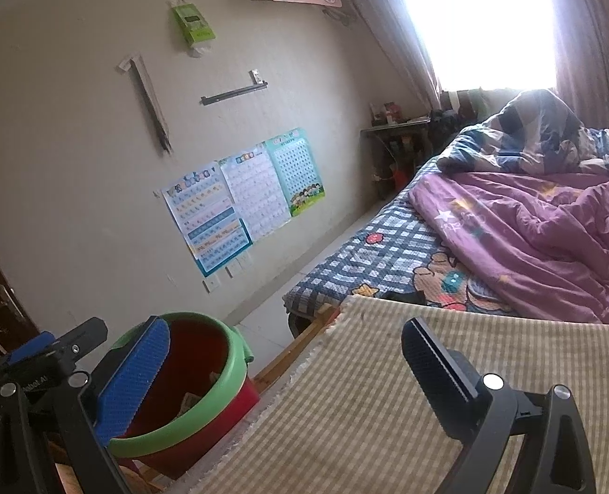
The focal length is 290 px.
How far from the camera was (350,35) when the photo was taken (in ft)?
7.932

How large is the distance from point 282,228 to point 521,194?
4.988 ft

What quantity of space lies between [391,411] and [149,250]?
145.6 cm

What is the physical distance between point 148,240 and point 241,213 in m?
0.612

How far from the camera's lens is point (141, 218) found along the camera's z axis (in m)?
1.325

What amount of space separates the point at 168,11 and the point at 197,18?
20.0cm

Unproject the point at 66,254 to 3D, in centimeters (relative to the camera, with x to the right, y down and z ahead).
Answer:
(-114.1, 4.5, 104.9)

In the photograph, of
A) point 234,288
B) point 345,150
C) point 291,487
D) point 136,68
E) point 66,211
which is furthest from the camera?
point 345,150

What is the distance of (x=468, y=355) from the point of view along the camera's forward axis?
26.0cm

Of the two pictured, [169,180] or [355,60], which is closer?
[169,180]

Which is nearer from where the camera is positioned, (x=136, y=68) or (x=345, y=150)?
(x=136, y=68)

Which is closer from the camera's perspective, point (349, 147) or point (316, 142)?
point (316, 142)

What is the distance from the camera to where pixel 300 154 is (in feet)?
6.833

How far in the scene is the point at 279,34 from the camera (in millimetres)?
1809

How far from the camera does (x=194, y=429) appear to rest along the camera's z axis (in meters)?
0.220

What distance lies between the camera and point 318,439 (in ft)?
0.775

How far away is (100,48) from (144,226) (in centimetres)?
106.0

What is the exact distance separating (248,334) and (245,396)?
144.8 centimetres

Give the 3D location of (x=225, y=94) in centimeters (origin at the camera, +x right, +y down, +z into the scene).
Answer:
(-48.4, -95.9, 157.9)

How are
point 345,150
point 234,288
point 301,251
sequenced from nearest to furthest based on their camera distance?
point 234,288 < point 301,251 < point 345,150

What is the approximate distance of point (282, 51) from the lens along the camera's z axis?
6.051ft

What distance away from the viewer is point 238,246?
1778 millimetres

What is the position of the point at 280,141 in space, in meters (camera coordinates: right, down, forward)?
(-0.163, -0.737, 1.929)
